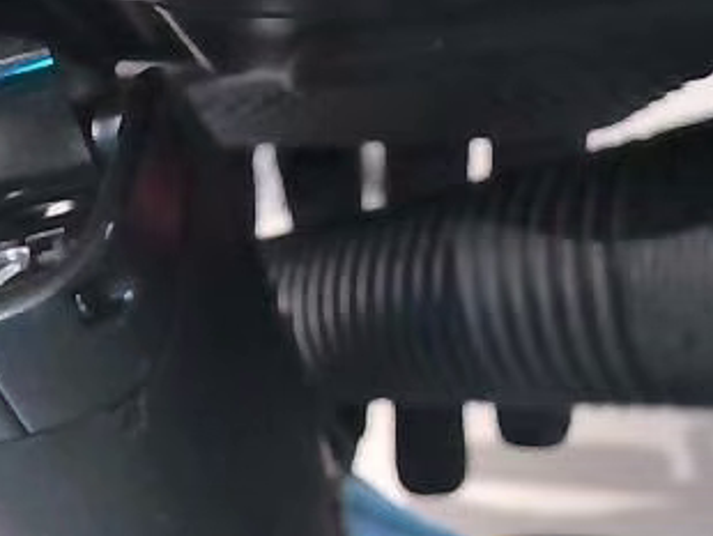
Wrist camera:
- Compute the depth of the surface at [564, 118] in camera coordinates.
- 8.0 centimeters.
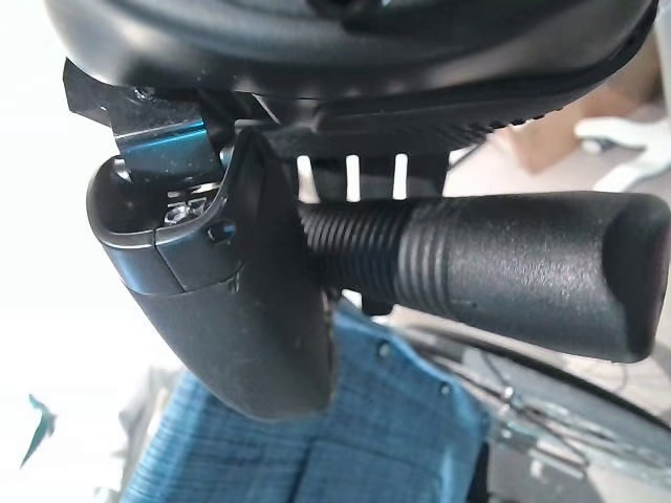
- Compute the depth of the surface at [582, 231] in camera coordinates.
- 6.1 centimeters.
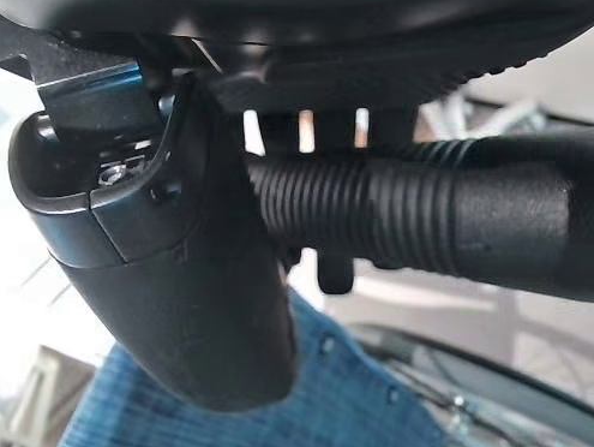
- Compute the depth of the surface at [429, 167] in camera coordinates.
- 7.3 centimeters.
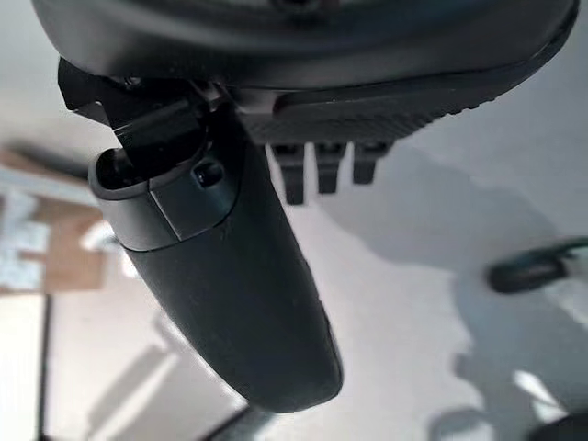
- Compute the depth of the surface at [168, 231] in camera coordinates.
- 6.4 centimeters.
